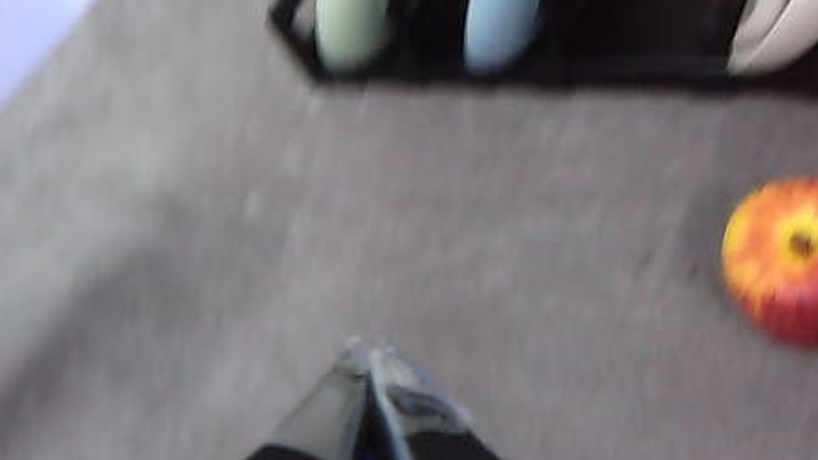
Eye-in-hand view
1. Tell me how far into the scene the apple at pixel (x=815, y=250) sits, measured from the camera. Give it in cm. A rough figure will do.
34 centimetres
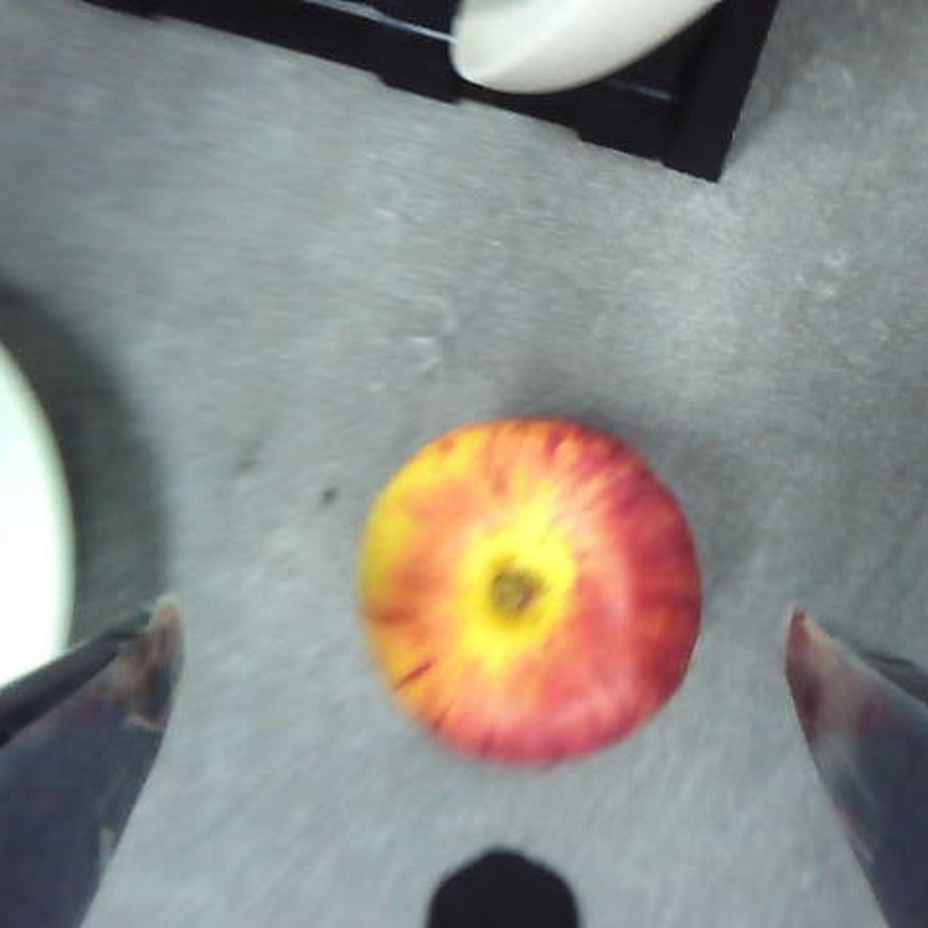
2. Tell me how far into the scene the apple at pixel (x=532, y=588) sits, measured from the camera. Give it in cm. A rough figure will do.
16 centimetres
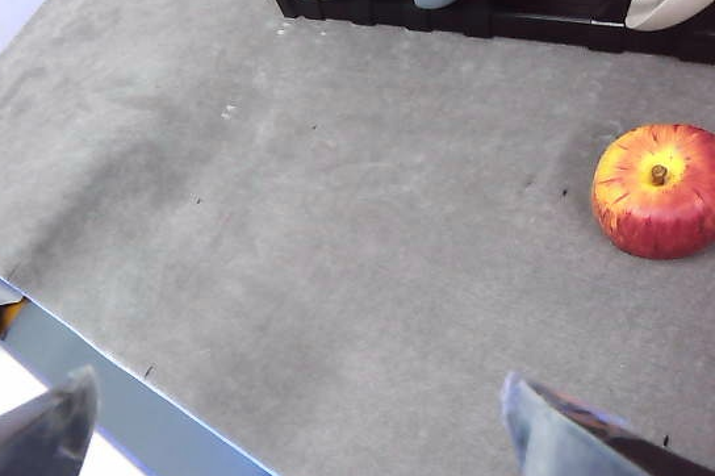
3. Tell me how far into the scene the apple at pixel (x=655, y=172) sits, measured from the camera. Give it in cm. A rough figure will do.
31 centimetres
